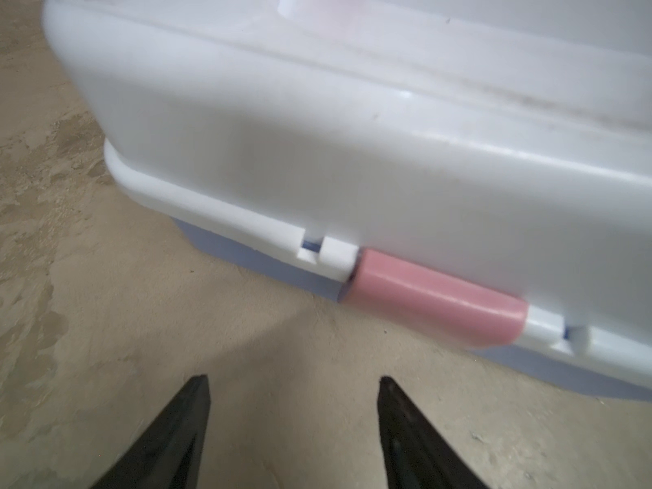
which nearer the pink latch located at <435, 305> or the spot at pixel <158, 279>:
the pink latch located at <435, 305>
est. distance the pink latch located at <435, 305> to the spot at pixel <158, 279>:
15.3 cm
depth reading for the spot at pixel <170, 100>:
6.2 cm
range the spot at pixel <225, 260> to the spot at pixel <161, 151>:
9.4 cm
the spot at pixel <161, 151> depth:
7.9 cm
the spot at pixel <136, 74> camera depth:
6.1 cm
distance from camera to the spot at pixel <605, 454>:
15.6 cm
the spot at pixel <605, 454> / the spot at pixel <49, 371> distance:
28.7 cm
